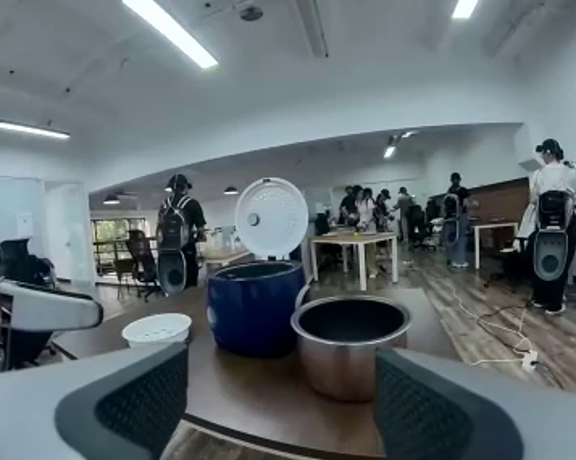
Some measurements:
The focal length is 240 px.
Camera distance of the cooker seen at (257, 305)? -> 0.55 meters.
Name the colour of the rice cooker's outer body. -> Dark blue
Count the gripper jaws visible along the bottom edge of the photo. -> There are two gripper jaws.
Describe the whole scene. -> A gripper faces a dark table holding a rice cooker with its lid open, a metal pot and a white basket-like item. Behind it is a large room with a wood-look floor, where several people stand near tables and chairs. Some of the people wear caps and backpacks.
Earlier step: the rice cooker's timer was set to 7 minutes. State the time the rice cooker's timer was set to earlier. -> 7 minutes
